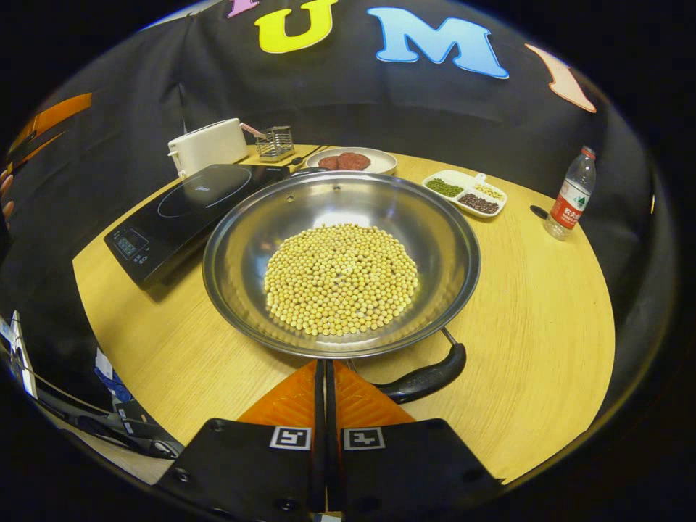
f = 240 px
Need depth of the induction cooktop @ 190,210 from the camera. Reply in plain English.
It's roughly 31.0 cm from the lens.

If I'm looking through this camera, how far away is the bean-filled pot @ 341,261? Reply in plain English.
Close to 26.5 cm.

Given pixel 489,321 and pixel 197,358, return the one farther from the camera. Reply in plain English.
Probably pixel 489,321.

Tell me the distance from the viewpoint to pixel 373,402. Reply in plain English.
I'd say 9.2 cm.

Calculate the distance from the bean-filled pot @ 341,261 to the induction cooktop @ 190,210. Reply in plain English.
Close to 27.0 cm.

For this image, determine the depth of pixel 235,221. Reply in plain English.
24.3 cm from the camera.

